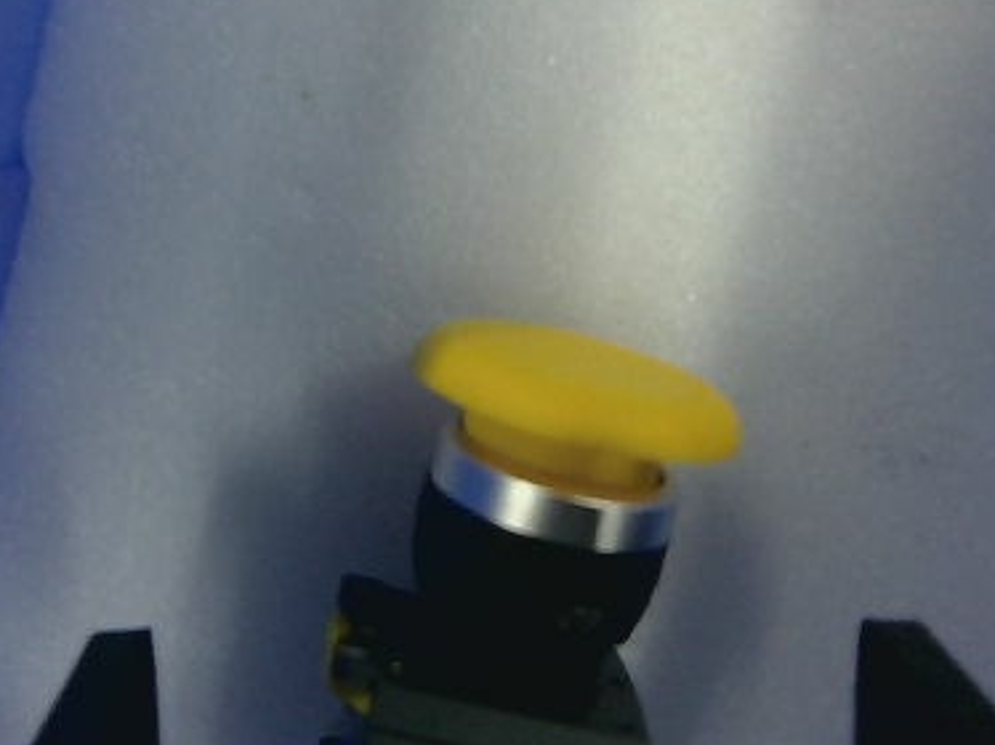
Input: Where is the yellow-capped button at pixel (x=568, y=411) left-right relative to the gripper fingers, and how far?
Output: right: 0.3 inches
Input: in my own camera frame should I move up or down so I'm pointing straight at the yellow-capped button at pixel (x=568, y=411)
Output: up
